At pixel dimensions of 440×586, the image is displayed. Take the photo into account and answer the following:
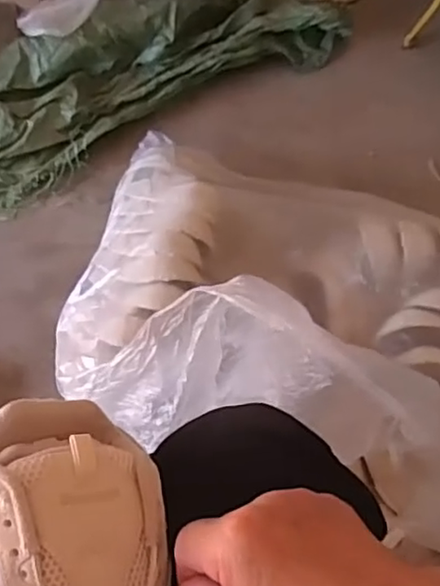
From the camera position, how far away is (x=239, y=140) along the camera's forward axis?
1.072 meters

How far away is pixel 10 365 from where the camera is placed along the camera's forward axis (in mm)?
811

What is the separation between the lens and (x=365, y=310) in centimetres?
69.9

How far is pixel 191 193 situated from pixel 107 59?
16.74 inches

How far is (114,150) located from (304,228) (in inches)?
14.89

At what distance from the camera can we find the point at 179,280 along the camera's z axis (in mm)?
647

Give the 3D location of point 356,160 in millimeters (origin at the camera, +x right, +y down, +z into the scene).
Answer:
(206, -195, 1044)

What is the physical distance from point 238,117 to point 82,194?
0.979 feet

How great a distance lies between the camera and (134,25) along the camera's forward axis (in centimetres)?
102.4

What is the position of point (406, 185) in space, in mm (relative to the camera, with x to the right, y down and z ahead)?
(285, -159, 1051)

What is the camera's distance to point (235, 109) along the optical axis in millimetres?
1091

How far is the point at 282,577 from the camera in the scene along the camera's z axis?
238 millimetres

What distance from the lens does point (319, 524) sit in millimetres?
261

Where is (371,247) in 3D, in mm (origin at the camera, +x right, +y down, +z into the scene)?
(162, -44, 719)

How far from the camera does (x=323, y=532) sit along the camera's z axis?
25.6cm

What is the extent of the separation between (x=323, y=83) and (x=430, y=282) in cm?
55.9

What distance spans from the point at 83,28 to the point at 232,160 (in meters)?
0.291
